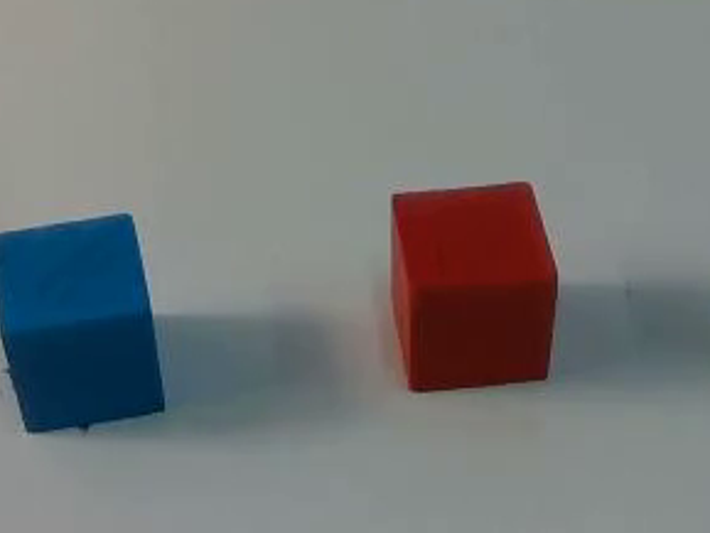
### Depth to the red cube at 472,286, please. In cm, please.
49.1 centimetres

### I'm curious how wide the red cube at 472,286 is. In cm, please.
5.7 centimetres

